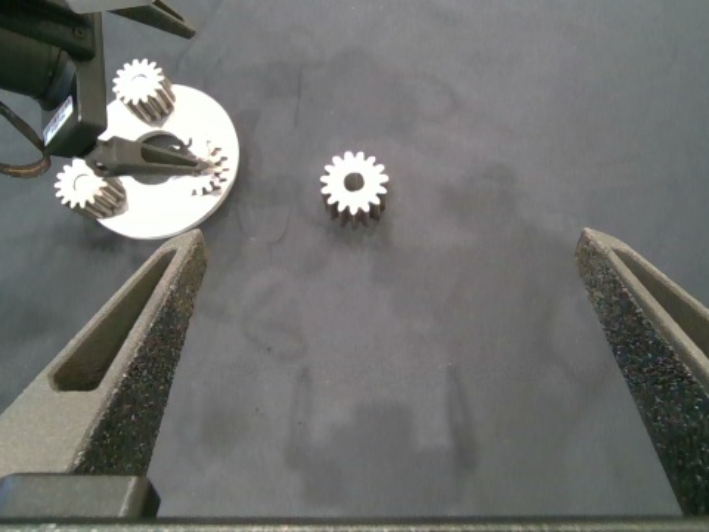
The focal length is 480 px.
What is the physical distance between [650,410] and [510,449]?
0.864 feet

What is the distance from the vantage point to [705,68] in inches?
15.72

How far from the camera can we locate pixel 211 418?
1.136 feet

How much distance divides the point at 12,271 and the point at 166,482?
213mm

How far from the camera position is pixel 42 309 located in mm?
372

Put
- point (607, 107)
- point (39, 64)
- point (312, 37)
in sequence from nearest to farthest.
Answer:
point (39, 64)
point (607, 107)
point (312, 37)

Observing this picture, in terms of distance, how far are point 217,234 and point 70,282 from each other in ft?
0.408

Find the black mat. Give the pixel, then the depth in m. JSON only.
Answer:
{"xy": [533, 120], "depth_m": 0.393}

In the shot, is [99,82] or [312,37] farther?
[312,37]

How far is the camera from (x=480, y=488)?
0.327 metres

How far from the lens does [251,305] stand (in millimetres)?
365

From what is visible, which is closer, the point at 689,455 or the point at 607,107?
the point at 689,455

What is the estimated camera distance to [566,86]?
0.400 m

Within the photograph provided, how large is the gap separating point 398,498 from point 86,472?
0.299 meters

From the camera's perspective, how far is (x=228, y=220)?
383mm

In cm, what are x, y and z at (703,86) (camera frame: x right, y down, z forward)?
(28.6, -14.7, 39.5)

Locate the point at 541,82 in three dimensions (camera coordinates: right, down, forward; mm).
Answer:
(156, -154, 402)

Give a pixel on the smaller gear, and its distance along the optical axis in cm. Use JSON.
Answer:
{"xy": [352, 186], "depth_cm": 36.8}

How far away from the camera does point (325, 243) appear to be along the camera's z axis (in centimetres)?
37.5
